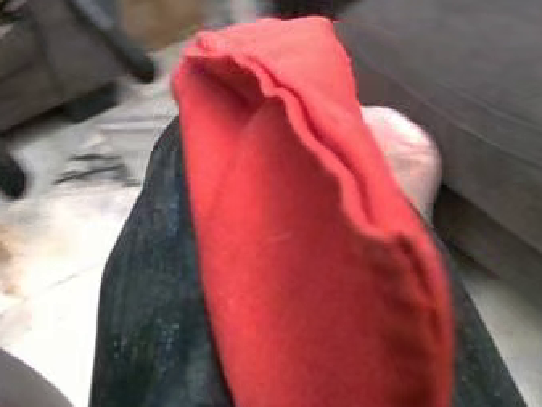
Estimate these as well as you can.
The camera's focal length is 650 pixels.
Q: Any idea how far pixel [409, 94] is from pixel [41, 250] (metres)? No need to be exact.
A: approximately 0.73 m
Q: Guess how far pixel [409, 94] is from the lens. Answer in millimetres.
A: approximately 834 mm
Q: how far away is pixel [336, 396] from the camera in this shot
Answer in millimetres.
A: approximately 71 mm
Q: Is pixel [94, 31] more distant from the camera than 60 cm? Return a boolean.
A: false
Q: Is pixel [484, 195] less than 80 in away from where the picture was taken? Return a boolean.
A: true
